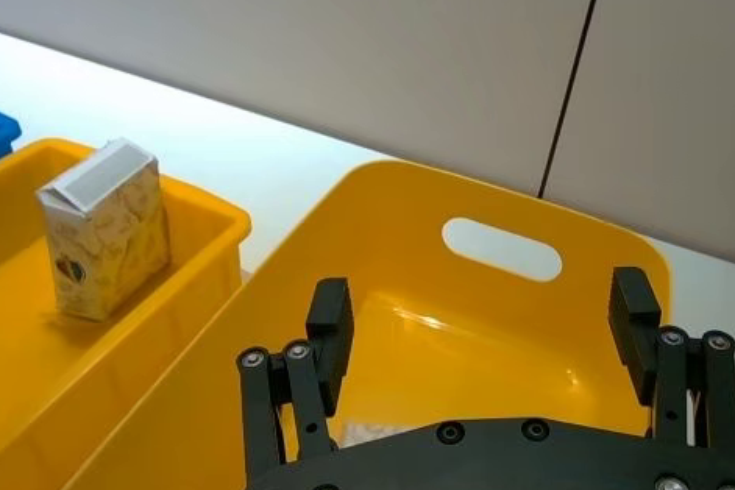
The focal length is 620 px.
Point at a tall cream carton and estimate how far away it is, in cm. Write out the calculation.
Position in the image: (105, 230)
Opposite edges: (47, 241), (165, 220)
Size in pixels = sqrt((165 - 47)^2 + (241 - 220)^2) = 120 px
Physical size: about 7.1 cm
Depth = focal length * physical size / size in pixels = 620 * 7.1 / 120 = 36.7 cm
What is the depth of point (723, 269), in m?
0.549
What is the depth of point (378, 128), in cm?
59.9
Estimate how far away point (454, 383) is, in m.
0.408
